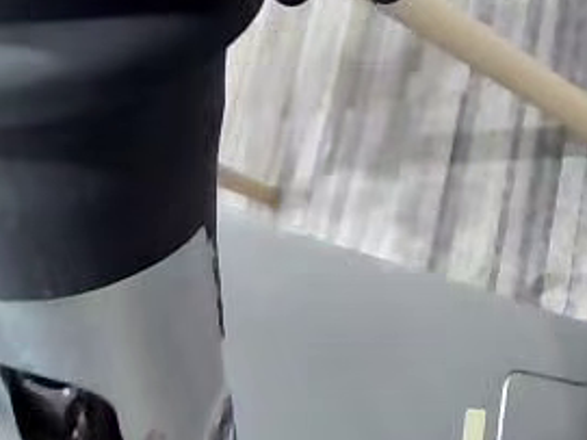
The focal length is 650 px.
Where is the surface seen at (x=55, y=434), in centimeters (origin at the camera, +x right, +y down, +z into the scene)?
(-2.9, 2.6, 8.6)

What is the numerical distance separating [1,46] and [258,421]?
18.8cm

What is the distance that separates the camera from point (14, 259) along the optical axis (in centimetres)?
6.4

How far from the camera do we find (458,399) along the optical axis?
0.273 m

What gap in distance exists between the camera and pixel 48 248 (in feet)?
0.210

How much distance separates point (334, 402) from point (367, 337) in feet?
0.089

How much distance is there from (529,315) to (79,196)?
0.285m

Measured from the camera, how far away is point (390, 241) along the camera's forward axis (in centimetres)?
53.7

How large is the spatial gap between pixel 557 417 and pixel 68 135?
1.006 feet

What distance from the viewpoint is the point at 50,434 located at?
0.281ft

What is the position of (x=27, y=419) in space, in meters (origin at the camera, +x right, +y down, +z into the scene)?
(-0.033, 0.024, 0.086)

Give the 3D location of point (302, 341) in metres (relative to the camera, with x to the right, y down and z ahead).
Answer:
(0.003, 0.041, 0.235)

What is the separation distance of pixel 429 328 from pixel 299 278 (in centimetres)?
6.4

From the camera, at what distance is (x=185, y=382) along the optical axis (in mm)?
85

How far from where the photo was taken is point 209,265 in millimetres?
80

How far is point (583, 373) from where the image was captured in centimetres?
33.1

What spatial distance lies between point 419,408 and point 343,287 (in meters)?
0.055

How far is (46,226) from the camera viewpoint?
0.062 meters
